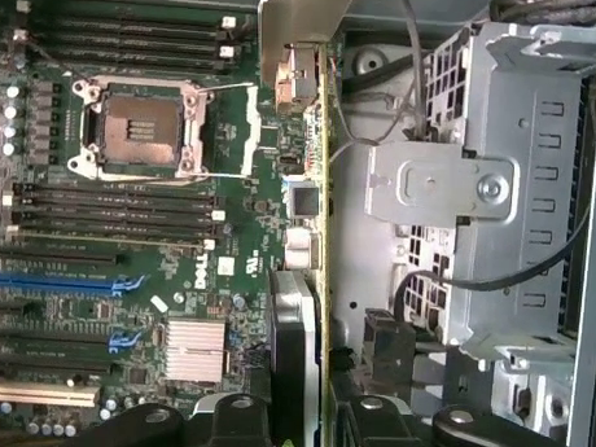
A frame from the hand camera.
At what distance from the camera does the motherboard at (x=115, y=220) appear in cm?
36.5cm
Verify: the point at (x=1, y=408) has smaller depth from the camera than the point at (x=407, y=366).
no
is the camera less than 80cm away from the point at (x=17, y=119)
yes
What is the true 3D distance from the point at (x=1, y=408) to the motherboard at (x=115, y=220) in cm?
16.2cm
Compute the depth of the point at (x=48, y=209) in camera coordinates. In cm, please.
36.0cm
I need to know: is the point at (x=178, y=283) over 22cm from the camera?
yes
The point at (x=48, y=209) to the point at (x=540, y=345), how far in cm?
33.1cm
